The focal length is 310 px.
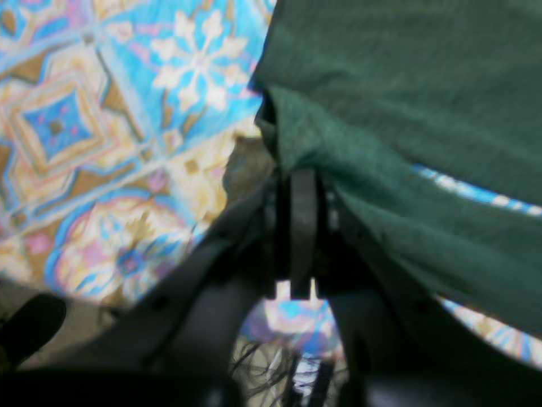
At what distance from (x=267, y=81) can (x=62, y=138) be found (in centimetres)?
12.7

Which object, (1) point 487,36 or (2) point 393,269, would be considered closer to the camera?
(2) point 393,269

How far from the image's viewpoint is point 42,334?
85.1cm

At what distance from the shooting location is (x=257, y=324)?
19.7 cm

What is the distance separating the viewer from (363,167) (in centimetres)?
18.2

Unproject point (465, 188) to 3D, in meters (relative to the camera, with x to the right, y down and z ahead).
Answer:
(0.138, -0.011, 0.206)

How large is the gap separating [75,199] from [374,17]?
22.9cm

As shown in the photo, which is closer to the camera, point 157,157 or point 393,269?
point 393,269

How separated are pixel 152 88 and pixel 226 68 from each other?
0.047 m

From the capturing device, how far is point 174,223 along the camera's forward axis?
197mm

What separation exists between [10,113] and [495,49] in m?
0.327

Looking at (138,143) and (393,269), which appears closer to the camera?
(393,269)

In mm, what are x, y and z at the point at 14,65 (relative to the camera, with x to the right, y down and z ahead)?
(-149, -81, 191)

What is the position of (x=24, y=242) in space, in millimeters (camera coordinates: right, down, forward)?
(-143, 23, 191)

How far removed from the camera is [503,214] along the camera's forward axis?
0.667 ft

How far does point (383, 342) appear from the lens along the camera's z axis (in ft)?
0.210

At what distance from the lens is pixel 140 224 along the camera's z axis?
195 mm

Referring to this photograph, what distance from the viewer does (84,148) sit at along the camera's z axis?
0.632ft

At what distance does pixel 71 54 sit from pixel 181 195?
10.5 centimetres

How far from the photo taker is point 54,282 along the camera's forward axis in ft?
0.631

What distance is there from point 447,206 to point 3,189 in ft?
0.909
